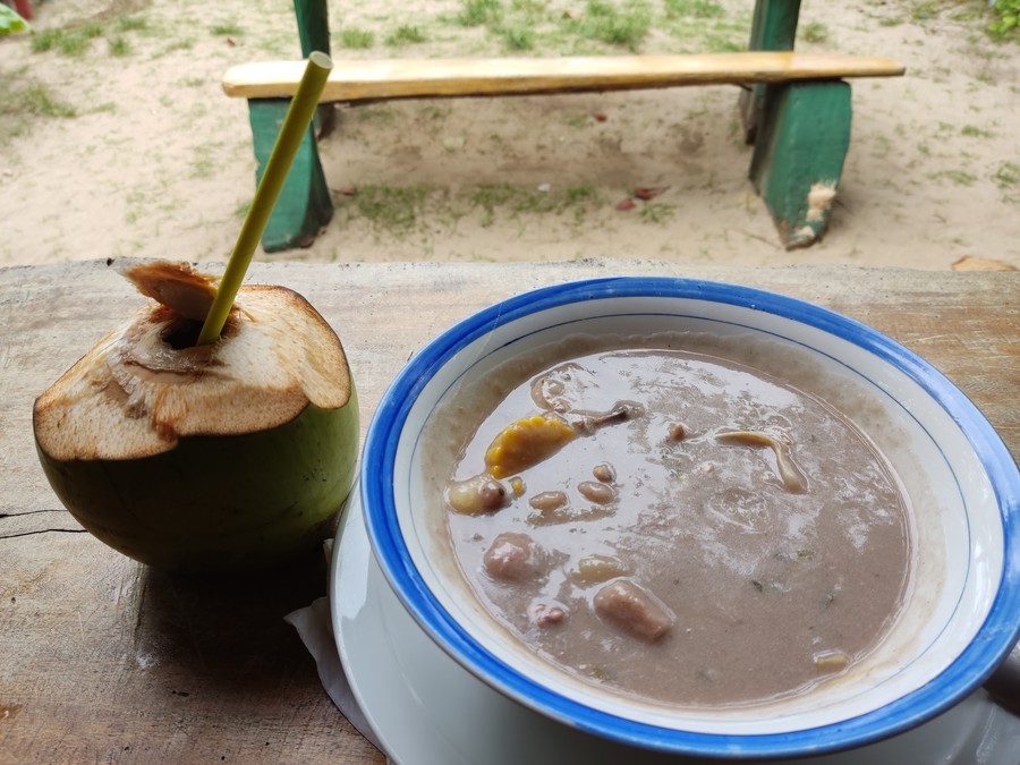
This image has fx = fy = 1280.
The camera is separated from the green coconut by 51.3 centimetres.
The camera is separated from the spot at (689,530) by 54.8 centimetres.
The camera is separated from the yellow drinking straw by 49.4 centimetres.
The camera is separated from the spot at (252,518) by 54.1 centimetres.
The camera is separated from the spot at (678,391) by 61.8 centimetres.
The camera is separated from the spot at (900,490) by 56.8 centimetres.
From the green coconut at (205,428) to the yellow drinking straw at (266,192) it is 9.8 centimetres.
